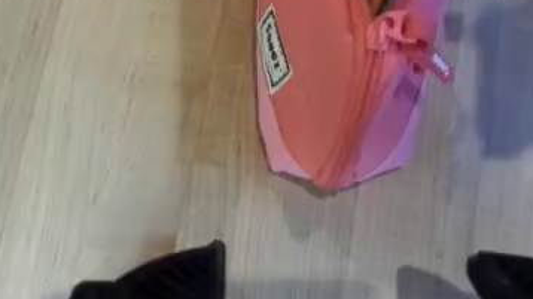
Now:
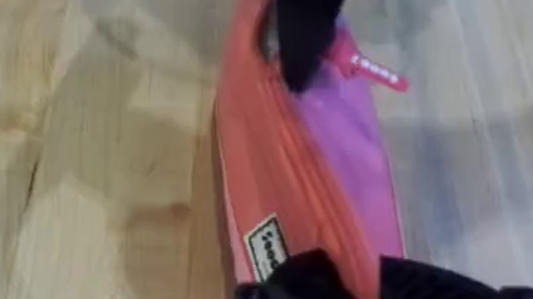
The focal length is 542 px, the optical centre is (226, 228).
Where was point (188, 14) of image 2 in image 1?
out of view
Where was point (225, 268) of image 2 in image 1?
[252, 30]
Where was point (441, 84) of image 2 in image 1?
out of view
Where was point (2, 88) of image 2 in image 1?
out of view
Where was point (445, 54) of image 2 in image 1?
out of view
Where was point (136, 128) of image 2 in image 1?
out of view
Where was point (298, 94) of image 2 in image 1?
out of view
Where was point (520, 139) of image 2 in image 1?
out of view
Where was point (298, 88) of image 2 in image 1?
out of view
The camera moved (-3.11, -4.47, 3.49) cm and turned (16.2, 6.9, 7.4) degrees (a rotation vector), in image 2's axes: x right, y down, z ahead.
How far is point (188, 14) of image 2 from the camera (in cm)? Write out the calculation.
Match in image 1: out of view, so can't triangulate
Depth ≈ 38.2 cm
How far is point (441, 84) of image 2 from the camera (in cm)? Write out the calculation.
Match in image 1: out of view, so can't triangulate
Depth ≈ 37.2 cm
